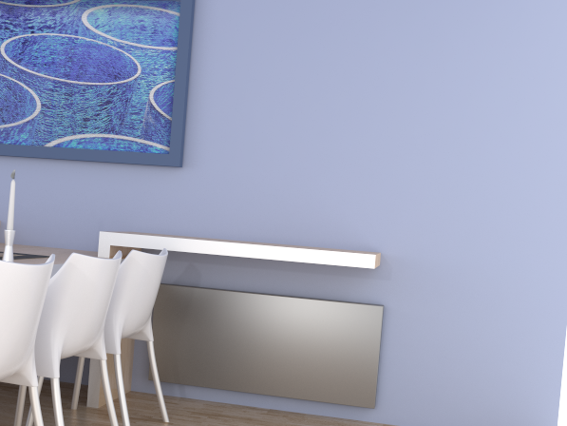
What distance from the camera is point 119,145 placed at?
435cm

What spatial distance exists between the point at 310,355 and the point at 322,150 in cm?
102

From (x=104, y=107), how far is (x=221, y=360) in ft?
4.73

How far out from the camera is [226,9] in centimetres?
435

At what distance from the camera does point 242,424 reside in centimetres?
387

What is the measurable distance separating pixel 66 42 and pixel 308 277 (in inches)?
69.7

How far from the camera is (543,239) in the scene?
4069mm

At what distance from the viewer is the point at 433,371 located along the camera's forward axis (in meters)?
4.13

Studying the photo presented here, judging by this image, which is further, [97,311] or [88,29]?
[88,29]

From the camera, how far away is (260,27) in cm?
432

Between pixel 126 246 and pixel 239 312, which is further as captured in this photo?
pixel 239 312

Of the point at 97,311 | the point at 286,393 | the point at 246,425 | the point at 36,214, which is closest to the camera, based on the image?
the point at 97,311

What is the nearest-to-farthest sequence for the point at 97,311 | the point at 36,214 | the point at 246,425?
the point at 97,311 → the point at 246,425 → the point at 36,214

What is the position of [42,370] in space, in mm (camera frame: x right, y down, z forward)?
(-815, 531, 2780)

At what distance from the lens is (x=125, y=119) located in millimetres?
4350

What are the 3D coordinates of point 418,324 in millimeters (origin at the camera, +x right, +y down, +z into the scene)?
(656, 546, 4151)

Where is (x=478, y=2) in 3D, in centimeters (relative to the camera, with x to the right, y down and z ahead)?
(92, -100, 415)

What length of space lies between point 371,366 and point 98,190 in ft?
5.55

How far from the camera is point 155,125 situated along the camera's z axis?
432 cm

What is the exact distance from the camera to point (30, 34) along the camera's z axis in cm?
445

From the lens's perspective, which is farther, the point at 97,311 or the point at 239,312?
the point at 239,312

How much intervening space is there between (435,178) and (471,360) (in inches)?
35.3

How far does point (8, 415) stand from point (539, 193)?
2.66 m
